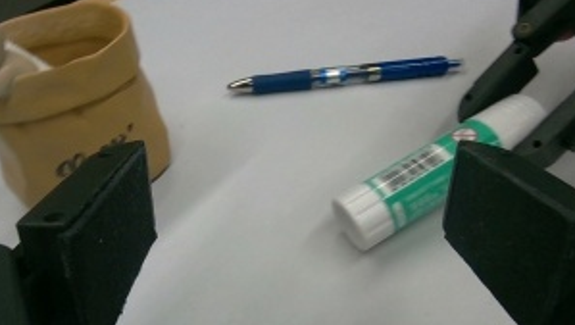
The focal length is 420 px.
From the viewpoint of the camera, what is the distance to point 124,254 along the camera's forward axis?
0.089m

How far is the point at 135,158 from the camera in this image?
9.9 centimetres

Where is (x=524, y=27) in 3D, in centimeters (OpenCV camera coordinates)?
(10.8, -6.1, 19.8)

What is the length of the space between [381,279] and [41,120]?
0.503 ft

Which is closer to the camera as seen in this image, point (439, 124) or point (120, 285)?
point (120, 285)

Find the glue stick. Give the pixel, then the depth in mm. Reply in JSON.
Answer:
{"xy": [429, 174], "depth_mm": 180}

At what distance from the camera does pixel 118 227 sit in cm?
8.6

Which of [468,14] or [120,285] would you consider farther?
[468,14]

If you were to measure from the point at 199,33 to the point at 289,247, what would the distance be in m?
0.230

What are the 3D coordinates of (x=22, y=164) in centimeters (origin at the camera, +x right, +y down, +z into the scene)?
(-11.6, 0.1, 17.7)

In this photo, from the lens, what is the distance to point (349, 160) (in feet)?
0.730

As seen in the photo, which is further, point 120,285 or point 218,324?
point 218,324

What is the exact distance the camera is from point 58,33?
0.210m

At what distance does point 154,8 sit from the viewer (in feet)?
1.289

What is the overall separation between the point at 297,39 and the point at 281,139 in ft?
0.389

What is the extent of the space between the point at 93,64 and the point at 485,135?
6.76 inches

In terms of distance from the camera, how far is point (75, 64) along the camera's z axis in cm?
16.4

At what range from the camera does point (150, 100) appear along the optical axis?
0.677ft
